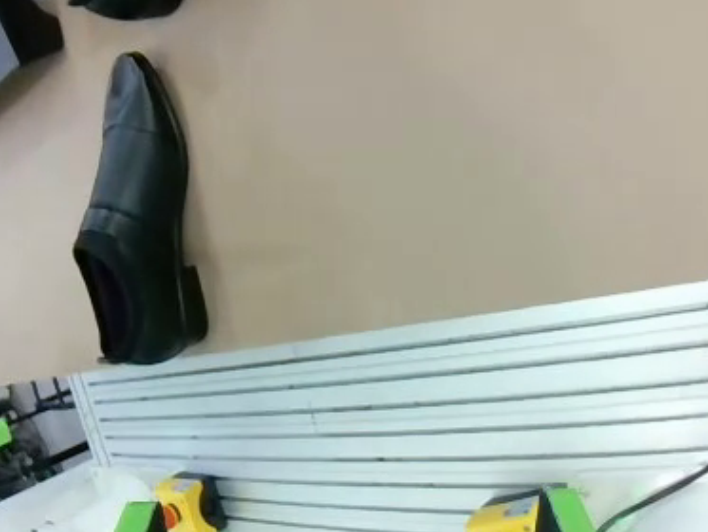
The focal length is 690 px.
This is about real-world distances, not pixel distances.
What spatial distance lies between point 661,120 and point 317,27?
25.0 centimetres

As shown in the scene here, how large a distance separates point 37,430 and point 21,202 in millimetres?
2529

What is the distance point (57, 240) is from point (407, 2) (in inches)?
19.73

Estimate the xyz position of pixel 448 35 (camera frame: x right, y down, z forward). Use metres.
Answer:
(0.061, -0.150, 0.426)

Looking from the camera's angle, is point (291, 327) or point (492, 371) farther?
point (492, 371)

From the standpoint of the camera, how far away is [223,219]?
57.6 cm

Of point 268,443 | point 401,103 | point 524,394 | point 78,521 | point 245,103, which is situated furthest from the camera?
point 78,521

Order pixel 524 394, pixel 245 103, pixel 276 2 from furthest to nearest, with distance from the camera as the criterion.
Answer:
1. pixel 524 394
2. pixel 245 103
3. pixel 276 2

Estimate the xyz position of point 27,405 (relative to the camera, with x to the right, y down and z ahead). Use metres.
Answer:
(-1.481, 0.616, 2.829)

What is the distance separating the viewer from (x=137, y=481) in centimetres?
97.7

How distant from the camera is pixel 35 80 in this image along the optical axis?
705 millimetres

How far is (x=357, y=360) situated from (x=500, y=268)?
295 millimetres

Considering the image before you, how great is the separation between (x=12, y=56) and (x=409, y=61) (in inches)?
16.46

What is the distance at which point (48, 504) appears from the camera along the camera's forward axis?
3.538ft

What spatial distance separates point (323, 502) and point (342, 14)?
22.01 inches

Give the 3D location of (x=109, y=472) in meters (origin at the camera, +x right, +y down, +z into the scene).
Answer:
(-0.403, 0.335, 1.045)

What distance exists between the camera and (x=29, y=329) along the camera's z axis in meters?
0.828

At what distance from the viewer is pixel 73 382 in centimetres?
106.3

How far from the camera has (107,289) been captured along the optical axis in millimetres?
559

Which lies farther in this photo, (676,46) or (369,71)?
(369,71)

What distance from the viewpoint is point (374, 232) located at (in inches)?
19.36

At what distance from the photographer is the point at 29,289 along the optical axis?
80.4 centimetres

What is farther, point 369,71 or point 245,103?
point 245,103
